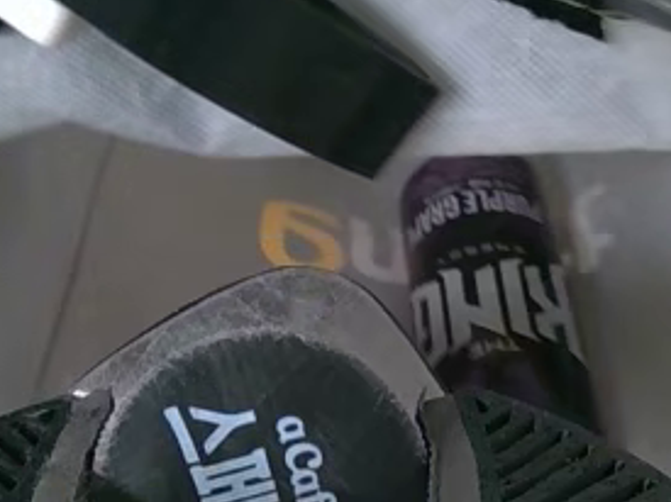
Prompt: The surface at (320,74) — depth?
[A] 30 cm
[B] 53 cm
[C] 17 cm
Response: [C]

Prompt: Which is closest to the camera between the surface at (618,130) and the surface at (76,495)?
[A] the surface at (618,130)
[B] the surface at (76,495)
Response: [B]

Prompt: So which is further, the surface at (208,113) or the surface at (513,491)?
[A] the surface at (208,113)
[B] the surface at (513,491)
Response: [A]

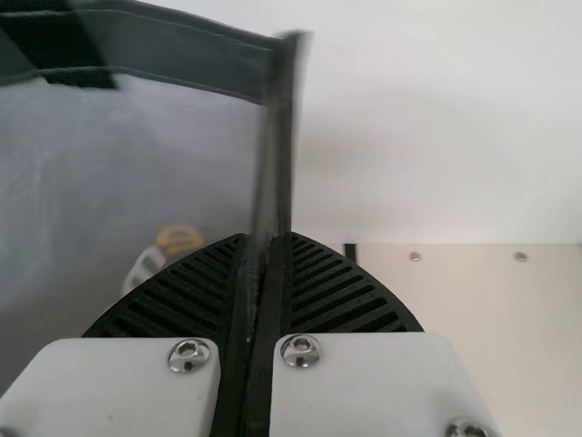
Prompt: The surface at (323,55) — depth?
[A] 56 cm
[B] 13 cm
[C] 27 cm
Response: [C]

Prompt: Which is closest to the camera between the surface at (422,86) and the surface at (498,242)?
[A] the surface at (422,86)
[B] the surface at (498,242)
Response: [A]

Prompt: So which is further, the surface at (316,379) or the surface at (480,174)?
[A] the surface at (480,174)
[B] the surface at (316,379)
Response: [A]

